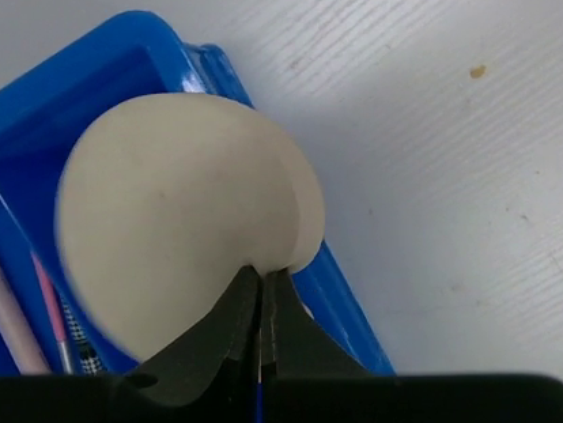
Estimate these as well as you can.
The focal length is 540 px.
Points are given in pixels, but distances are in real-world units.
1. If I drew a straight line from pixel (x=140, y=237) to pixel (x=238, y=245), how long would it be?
approx 2.7 centimeters
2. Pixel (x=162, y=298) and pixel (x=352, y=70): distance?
Around 12.8 centimeters.
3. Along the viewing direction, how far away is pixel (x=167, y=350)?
About 8.9 centimeters from the camera.
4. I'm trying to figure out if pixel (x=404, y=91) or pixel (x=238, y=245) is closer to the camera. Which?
Pixel (x=238, y=245) sits closer.
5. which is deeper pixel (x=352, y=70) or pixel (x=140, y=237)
Pixel (x=352, y=70) is farther.
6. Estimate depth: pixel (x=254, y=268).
I'd estimate 13.9 centimeters.
